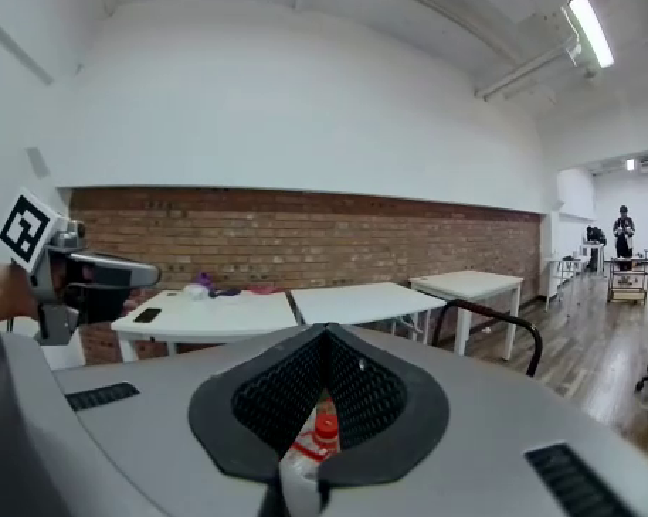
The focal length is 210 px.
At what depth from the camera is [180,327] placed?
2.597 feet

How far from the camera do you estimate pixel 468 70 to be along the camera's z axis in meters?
1.633

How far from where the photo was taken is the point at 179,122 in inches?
40.31

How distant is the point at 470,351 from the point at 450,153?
1.871 m

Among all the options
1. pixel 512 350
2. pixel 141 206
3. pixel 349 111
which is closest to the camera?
pixel 141 206

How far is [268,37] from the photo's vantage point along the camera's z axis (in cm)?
106.7

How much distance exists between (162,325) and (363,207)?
1427 mm

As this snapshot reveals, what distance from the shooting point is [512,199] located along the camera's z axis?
194.8 centimetres

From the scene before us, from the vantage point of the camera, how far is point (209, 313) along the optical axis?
0.965m

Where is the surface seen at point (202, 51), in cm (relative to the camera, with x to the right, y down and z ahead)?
(-87.8, -140.3, 95.9)

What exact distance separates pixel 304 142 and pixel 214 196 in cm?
68.9

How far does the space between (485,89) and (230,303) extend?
3.210 meters

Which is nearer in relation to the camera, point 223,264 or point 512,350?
point 223,264

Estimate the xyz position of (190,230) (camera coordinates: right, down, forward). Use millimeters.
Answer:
(-865, -162, 1256)

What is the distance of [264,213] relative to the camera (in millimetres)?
1376

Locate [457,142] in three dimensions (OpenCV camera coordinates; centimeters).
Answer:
(127.0, -106.1, 163.3)

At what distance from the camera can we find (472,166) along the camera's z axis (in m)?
1.712

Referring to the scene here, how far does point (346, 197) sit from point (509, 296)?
2.583m

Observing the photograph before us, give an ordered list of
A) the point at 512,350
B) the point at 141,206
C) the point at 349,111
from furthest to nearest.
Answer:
1. the point at 512,350
2. the point at 349,111
3. the point at 141,206

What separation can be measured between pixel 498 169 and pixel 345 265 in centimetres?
205.4

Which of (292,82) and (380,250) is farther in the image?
(380,250)

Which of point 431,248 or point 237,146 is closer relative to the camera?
point 237,146

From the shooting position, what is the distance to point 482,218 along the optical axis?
6.516 feet
